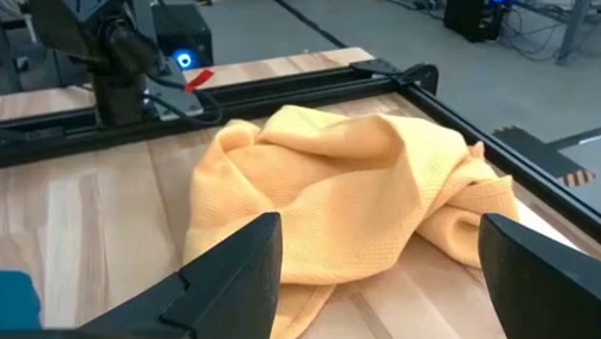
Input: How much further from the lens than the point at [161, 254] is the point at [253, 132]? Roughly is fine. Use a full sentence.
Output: The difference in camera distance, the point at [253, 132] minus the point at [161, 254], is 9 cm.
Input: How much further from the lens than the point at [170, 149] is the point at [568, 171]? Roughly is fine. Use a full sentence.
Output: The difference in camera distance, the point at [568, 171] minus the point at [170, 149], is 136 cm.
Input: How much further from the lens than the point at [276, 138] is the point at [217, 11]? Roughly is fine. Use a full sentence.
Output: The difference in camera distance, the point at [217, 11] minus the point at [276, 138], is 325 cm.
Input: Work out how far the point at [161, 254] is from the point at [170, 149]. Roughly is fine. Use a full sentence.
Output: The estimated distance from the point at [170, 149] to the point at [161, 254] is 17 cm.
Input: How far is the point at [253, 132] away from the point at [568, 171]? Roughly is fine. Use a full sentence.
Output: The distance separating the point at [253, 132] and the point at [568, 171] is roughly 188 cm.
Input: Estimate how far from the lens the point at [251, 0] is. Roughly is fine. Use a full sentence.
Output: The camera depth at the point at [251, 0] is 403 cm.
